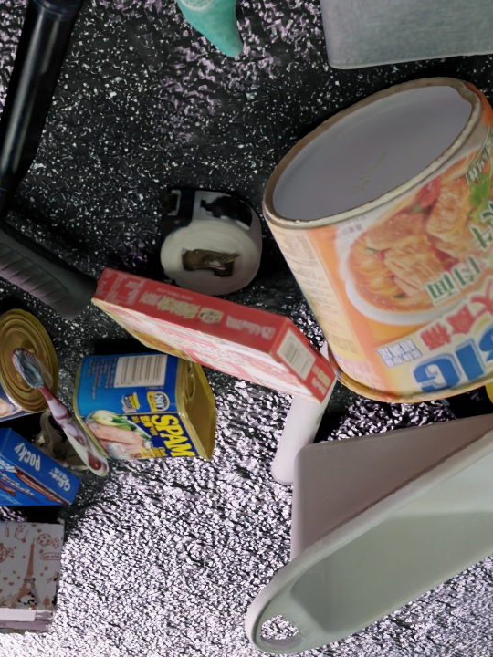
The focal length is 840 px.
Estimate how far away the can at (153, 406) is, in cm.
62.7
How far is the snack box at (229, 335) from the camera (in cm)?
52.7
